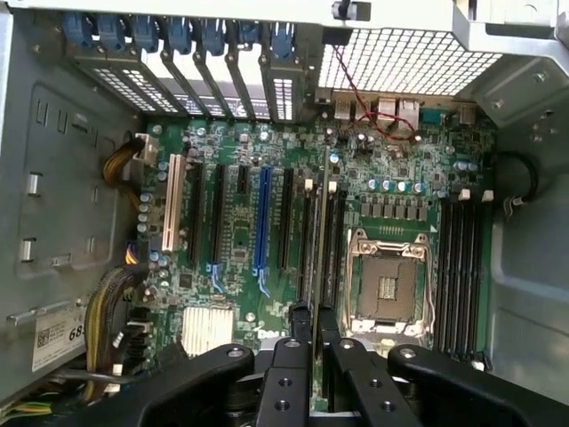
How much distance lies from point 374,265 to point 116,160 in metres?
0.227

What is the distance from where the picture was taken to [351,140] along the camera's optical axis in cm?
31.9

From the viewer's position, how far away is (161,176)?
12.38 inches

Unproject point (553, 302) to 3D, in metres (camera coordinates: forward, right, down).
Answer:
(0.236, 0.184, 0.058)

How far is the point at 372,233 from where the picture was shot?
0.315m

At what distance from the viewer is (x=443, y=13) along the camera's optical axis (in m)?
0.169

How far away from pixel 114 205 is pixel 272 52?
0.181 meters

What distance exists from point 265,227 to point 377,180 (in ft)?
0.360

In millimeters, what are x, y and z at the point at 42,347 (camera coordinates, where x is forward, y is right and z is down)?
(220, -153, 82)

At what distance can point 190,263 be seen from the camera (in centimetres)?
31.9

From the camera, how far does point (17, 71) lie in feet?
0.600

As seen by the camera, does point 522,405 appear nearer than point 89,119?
Yes

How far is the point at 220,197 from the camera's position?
0.312m

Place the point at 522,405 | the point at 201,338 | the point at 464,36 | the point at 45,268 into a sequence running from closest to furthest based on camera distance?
the point at 522,405 → the point at 464,36 → the point at 45,268 → the point at 201,338

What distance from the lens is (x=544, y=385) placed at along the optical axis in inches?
9.33

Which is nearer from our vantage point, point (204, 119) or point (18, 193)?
point (18, 193)

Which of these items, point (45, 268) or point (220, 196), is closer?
point (45, 268)

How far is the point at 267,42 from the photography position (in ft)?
0.682

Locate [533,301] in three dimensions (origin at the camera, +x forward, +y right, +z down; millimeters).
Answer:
(255, 184, 62)

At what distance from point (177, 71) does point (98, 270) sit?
0.165 m

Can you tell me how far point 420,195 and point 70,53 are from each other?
11.28 inches

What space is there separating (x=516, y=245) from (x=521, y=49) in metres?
0.163

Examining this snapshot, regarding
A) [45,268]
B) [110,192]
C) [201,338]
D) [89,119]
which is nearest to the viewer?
[45,268]
